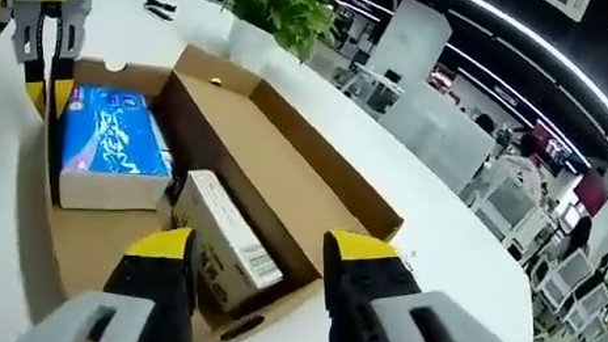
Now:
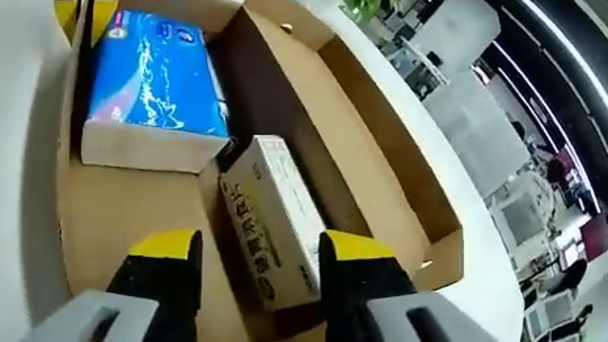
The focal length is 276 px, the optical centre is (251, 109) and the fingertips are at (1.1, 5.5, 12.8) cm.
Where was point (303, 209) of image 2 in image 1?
[232, 222]
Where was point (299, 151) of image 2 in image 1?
[227, 179]
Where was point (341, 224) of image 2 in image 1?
[266, 230]
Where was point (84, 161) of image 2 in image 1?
[63, 206]
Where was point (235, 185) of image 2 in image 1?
[183, 214]
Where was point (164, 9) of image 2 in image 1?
[110, 82]
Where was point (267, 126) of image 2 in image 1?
[201, 163]
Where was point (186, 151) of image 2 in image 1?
[140, 190]
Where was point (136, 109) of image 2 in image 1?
[96, 160]
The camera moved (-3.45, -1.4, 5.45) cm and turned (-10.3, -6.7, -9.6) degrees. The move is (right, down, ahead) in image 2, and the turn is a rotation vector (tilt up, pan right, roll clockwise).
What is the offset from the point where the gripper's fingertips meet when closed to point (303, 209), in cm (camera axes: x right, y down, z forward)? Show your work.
Same point in image 1: (232, 222)
Lens distortion: too large to triangulate
Depth ≈ 16.2 cm
Right of the camera ≈ 3.3 cm
Down from the camera ≈ 6.3 cm
From the fingertips = (right, down, depth) - fingertips = (3.3, 6.3, 16.2) - (1.1, 5.5, 12.8) = (2.2, 0.8, 3.4) cm
Would the fingertips close on that exact spot? no
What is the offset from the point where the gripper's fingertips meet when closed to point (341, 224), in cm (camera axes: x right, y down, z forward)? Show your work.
Same point in image 1: (266, 230)
Lens distortion: too large to triangulate
Depth ≈ 15.7 cm
Right of the camera ≈ 5.7 cm
Down from the camera ≈ 7.3 cm
From the fingertips = (right, down, depth) - fingertips = (5.7, 7.3, 15.7) - (1.1, 5.5, 12.8) = (4.6, 1.8, 2.9) cm
Would the fingertips close on that exact spot? no
